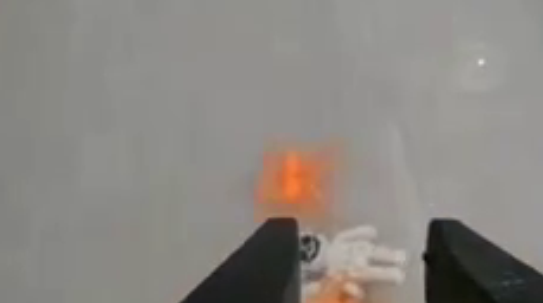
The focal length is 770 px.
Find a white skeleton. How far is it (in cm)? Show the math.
Pixel: (349, 259)
Opposite edges: (354, 228), (354, 297)
Apparent size = 297 - 228 = 69 px
Actual size ~ 2.0 cm
Depth = focal length * actual size / apparent size = 770 * 2.0 / 69 = 22.3 cm
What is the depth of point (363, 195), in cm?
23.6
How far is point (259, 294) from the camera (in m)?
0.080
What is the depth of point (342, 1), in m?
0.260
